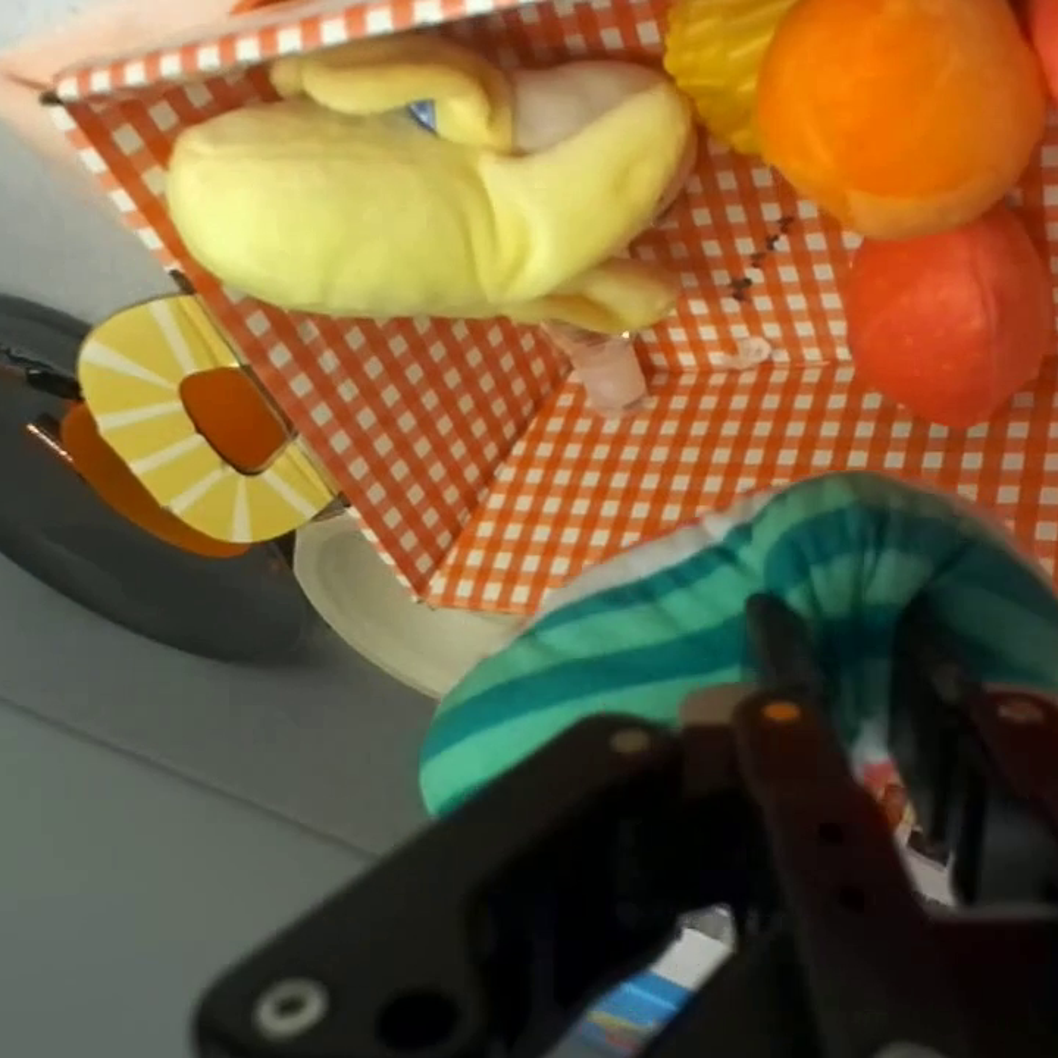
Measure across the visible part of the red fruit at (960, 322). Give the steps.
Real size ≈ 5.0 cm
Edge pixels: (852, 350), (1051, 299)
Size in the image = √((1051 - 852)² + (350 - 299)²) = 205 px
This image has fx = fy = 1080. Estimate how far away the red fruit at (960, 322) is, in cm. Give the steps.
Distance from the camera = focal length × real size / size in the image = 1080 × 5.0 / 205 = 26.3 cm
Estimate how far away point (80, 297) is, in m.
0.464
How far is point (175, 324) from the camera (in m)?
0.274
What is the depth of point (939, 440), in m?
0.301
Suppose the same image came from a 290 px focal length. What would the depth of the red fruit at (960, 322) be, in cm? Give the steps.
Distance from the camera = focal length × real size / size in the image = 290 × 5.0 / 205 = 7.1 cm
